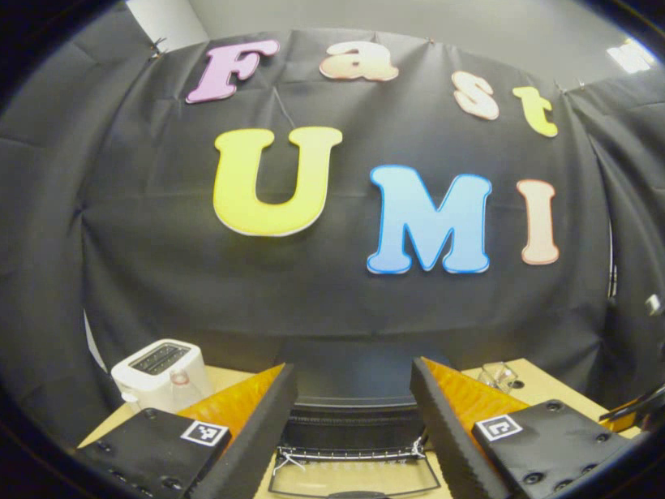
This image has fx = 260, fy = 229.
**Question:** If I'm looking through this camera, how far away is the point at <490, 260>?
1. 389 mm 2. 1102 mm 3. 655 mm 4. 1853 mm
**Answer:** 3.

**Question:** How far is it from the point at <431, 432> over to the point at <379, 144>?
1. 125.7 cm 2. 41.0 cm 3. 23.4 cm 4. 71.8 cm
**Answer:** 4.

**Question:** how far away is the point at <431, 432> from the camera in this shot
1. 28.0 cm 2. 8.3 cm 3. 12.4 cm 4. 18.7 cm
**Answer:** 2.

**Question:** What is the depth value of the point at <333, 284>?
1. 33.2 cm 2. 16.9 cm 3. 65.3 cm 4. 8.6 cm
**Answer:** 3.

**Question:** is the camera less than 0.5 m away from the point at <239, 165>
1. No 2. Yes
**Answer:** 1.

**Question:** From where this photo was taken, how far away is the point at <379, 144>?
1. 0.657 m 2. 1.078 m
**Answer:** 1.

